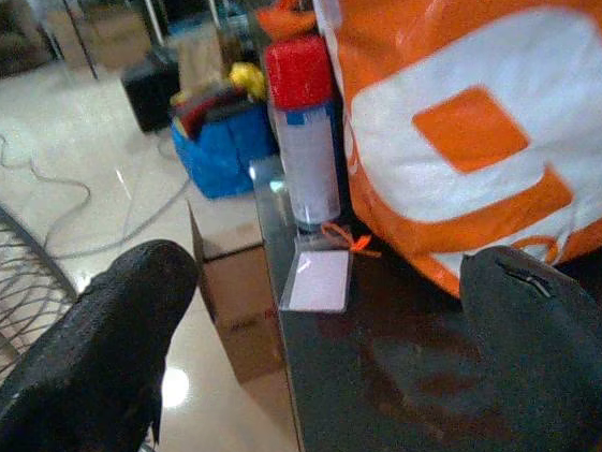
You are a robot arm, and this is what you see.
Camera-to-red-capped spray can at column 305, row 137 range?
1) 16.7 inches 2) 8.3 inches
1) 16.7 inches

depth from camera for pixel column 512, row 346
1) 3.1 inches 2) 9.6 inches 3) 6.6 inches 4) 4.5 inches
1) 3.1 inches

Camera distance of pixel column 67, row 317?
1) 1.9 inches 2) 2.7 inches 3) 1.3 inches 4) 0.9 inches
2) 2.7 inches

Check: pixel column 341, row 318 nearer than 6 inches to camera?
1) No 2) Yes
1) No

